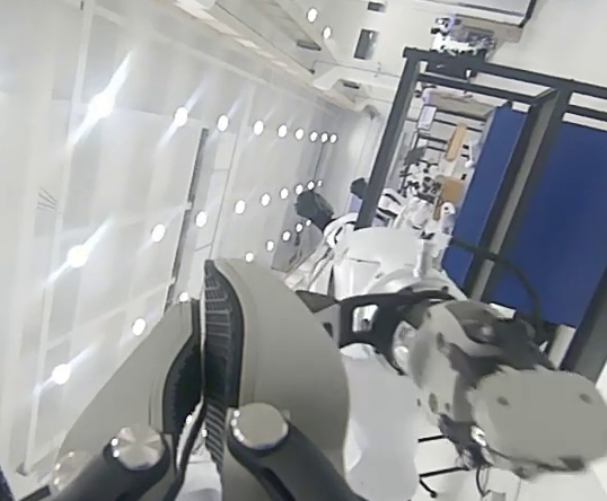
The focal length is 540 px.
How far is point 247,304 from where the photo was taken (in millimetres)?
111

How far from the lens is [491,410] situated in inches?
11.13

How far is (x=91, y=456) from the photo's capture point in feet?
0.27

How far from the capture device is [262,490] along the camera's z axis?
0.275ft

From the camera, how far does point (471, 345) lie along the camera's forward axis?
308mm

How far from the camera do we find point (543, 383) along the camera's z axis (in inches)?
11.60

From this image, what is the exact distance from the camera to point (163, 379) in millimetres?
101

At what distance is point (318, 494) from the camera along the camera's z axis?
7.9cm
